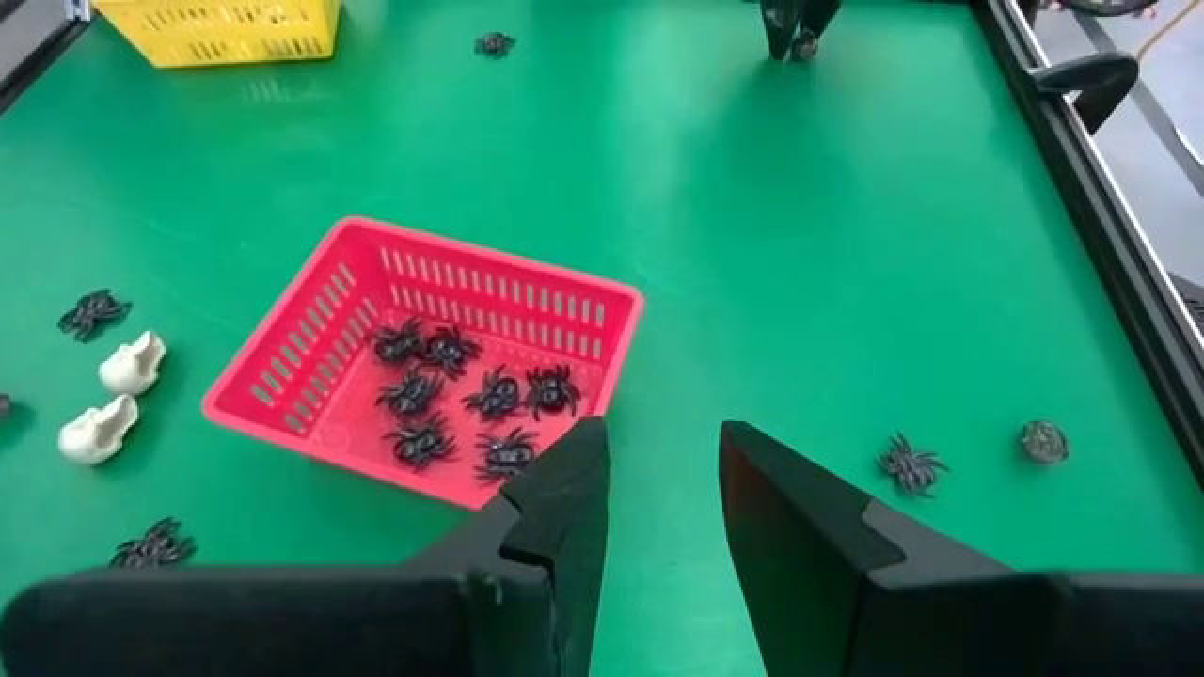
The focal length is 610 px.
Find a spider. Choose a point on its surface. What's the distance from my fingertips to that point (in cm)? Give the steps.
Where the fingertips would meet: pixel (667, 444), depth ≈ 10.9 cm
Spider: pixel (911, 461), depth ≈ 29.7 cm
Ahead = object depth − fingertip depth = 29.7 − 10.9 = 18.8 cm
Right of the fingertips ≈ 13.8 cm
Down from the fingertips ≈ 4.1 cm
Distance = √(ahead² + right² + down²) = √(18.8² + 13.8² + 4.1²) = 23.7 cm
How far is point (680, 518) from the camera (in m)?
0.280
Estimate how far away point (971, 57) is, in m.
0.506
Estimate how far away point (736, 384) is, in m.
0.321
